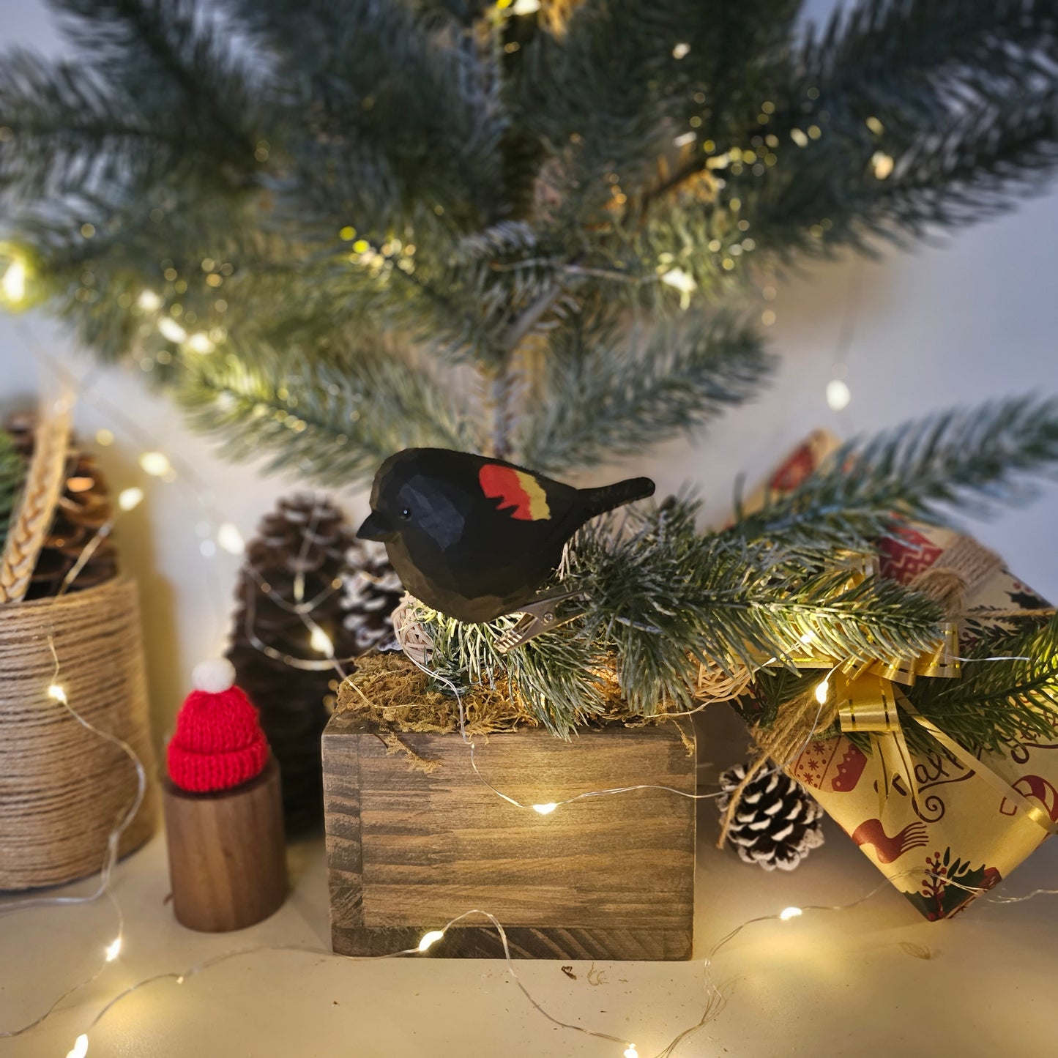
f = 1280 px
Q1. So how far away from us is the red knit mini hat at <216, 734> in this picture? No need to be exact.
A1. 43 centimetres

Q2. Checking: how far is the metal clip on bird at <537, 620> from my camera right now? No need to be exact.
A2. 39 centimetres

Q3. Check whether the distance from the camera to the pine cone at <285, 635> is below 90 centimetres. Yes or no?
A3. Yes

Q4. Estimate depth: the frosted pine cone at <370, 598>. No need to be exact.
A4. 51 centimetres

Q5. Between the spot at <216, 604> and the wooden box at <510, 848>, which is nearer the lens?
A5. The wooden box at <510, 848>

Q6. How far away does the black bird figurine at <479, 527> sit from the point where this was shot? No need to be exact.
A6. 37 centimetres

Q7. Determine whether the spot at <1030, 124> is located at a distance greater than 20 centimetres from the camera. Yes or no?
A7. Yes

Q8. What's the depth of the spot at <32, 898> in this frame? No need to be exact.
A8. 46 centimetres

